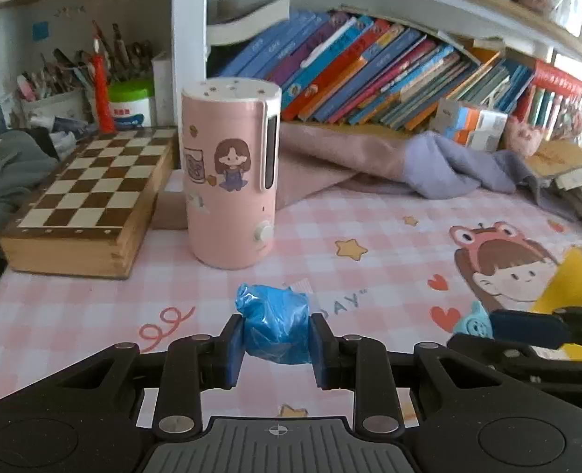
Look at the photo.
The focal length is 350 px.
larger camera distance the pink humidifier at (230, 177) or the wooden chessboard at (91, 201): the wooden chessboard
pixel (472, 302) to the crumpled blue wrapper at (273, 322) dist: 276 mm
pixel (422, 73)/the crumpled blue wrapper at (273, 322) farther from lens: pixel (422, 73)
estimated depth of pixel (477, 281): 350 mm
line length the pink humidifier at (230, 177) to the wooden chessboard at (91, 201): 165 mm
farther item, pixel (522, 234) vs pixel (354, 279): pixel (522, 234)
